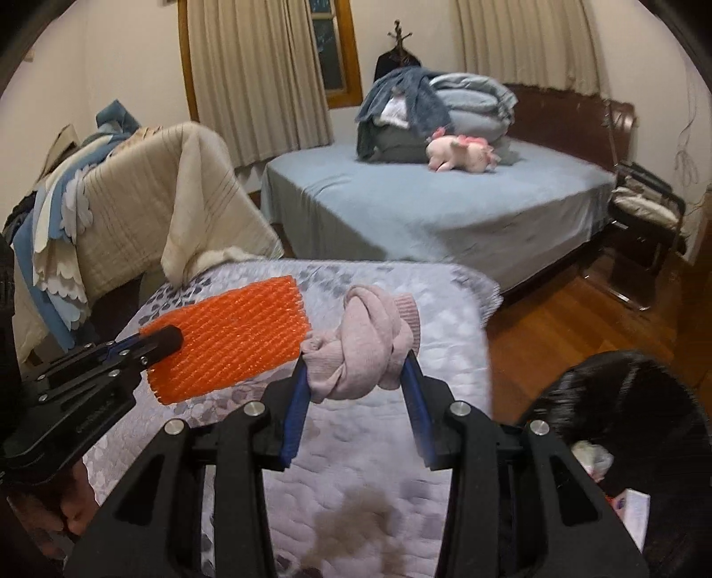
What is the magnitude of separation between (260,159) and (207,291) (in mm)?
2147

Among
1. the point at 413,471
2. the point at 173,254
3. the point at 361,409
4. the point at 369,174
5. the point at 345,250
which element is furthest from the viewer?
the point at 369,174

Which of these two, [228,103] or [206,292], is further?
[228,103]

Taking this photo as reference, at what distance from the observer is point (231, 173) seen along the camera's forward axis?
513 mm

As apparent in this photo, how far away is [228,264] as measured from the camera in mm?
478

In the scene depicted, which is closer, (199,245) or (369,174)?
(199,245)

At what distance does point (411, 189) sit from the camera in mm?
810

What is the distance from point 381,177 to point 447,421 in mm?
1028

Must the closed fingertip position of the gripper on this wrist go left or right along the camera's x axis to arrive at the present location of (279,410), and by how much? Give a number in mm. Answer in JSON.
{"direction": "left", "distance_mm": 26}

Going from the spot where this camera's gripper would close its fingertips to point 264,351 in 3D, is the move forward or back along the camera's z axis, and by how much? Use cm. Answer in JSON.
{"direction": "forward", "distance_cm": 5.0}

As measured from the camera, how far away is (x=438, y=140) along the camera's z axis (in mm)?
1000

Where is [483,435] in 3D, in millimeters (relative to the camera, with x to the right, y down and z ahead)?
(35, 40, 62)

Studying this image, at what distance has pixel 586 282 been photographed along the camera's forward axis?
102.7 cm

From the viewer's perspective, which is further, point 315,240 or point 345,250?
point 315,240

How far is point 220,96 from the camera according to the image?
1.617 metres

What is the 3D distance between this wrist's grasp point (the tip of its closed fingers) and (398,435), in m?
0.124

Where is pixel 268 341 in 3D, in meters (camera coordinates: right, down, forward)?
(-0.063, 0.034, 0.182)

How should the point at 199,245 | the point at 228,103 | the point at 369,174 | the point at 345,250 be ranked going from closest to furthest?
the point at 199,245 → the point at 345,250 → the point at 369,174 → the point at 228,103

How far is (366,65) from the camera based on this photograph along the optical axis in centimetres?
202.3

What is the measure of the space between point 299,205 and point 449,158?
27.40 inches

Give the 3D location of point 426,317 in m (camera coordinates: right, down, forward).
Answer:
(0.081, 0.030, 0.317)

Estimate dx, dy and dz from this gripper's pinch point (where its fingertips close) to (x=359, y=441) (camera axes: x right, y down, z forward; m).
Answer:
(0.000, 0.093, 0.082)

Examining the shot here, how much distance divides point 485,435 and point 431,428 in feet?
0.054

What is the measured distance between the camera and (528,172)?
38.85 inches

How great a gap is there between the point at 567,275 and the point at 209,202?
150.2 cm

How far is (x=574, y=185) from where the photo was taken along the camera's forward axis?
0.899 meters

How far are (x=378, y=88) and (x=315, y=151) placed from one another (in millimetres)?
747
